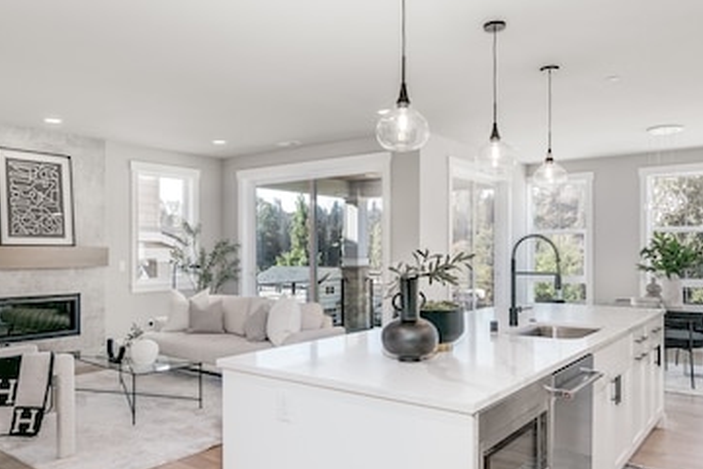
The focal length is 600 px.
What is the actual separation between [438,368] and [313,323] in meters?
3.56

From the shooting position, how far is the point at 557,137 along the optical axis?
6.84m

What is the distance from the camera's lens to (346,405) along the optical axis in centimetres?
201

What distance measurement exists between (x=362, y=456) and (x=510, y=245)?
7134 millimetres

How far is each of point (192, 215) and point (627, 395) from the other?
19.6 feet

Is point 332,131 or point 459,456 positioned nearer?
point 459,456

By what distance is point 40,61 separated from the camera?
4041mm

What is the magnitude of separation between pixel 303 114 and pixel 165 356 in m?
2.65

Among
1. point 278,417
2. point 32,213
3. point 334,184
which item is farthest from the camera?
point 334,184

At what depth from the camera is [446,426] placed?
179 cm

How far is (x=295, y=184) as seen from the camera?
7690 mm

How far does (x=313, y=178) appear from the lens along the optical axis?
24.5 feet

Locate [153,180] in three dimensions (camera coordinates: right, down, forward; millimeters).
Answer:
(-2538, -681, 7549)

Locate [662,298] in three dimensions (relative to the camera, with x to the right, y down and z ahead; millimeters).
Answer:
(3314, 682, 6452)

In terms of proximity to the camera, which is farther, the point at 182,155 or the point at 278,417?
the point at 182,155

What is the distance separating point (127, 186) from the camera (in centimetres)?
718

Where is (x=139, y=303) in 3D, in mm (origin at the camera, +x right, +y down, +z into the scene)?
(-2626, 861, 7275)

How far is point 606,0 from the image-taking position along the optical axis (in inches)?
124

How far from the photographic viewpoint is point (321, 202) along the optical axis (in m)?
7.50

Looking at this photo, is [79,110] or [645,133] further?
[645,133]

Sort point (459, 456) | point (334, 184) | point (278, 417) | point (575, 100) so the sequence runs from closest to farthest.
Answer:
point (459, 456) < point (278, 417) < point (575, 100) < point (334, 184)

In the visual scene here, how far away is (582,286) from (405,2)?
647 centimetres

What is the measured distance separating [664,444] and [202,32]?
4034 millimetres
